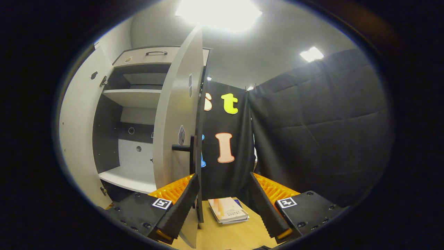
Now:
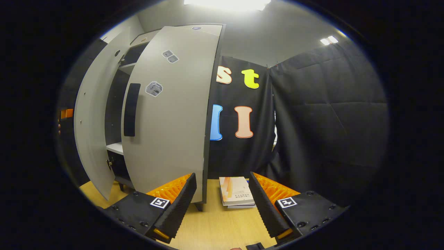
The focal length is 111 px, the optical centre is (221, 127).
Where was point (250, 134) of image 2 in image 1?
[232, 158]
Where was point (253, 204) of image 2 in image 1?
[245, 218]
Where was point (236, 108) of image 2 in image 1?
[216, 135]
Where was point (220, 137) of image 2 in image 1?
[203, 164]
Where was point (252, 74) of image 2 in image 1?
[231, 99]
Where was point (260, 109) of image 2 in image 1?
[240, 134]
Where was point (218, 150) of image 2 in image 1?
[202, 176]
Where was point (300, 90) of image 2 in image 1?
[278, 114]
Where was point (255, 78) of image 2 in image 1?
[234, 103]
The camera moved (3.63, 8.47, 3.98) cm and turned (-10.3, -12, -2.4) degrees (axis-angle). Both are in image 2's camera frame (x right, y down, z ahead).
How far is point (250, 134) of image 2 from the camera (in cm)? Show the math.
In image 1: (232, 158)
Lens distortion: too large to triangulate
Depth ~ 92.7 cm
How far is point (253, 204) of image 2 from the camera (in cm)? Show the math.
In image 1: (245, 218)
Lens distortion: too large to triangulate
Depth ~ 44.1 cm
